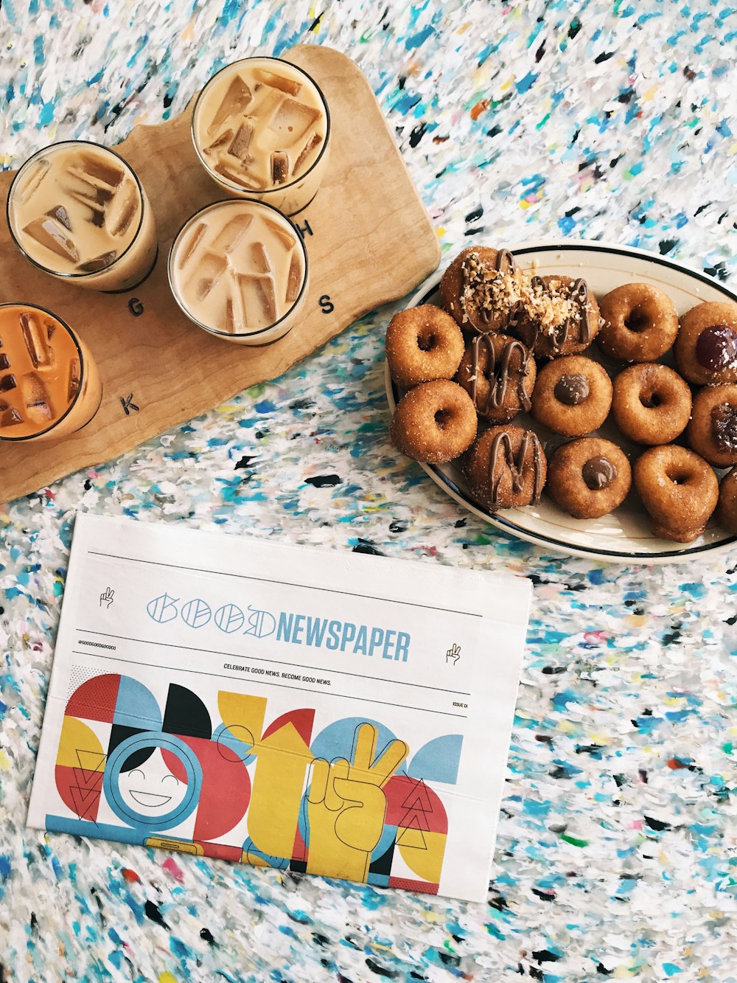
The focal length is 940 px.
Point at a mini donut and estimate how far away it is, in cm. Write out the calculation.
Pixel: (676, 492)
Opposite edges: (660, 446), (693, 539)
Apparent span = sqrt((693 - 660)^2 + (539 - 446)^2) = 99 px
Actual span ≈ 5.7 cm
Depth = focal length * actual span / apparent span = 940 * 5.7 / 99 = 54.1 cm
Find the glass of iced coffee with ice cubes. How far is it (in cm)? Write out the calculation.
Pixel: (264, 133)
Opposite edges: (229, 66), (302, 207)
Apparent span = sqrt((302 - 229)^2 + (207 - 66)^2) = 159 px
Actual span ≈ 9.0 cm
Depth = focal length * actual span / apparent span = 940 * 9.0 / 159 = 53.2 cm
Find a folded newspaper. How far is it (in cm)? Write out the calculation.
Pixel: (280, 704)
Opposite edges: (52, 672), (508, 743)
Apparent span = sqrt((508 - 52)^2 + (743 - 672)^2) = 461 px
Actual span ≈ 29.0 cm
Depth = focal length * actual span / apparent span = 940 * 29.0 / 461 = 59.1 cm
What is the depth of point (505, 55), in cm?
58.6
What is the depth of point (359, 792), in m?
0.589
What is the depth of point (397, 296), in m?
0.566
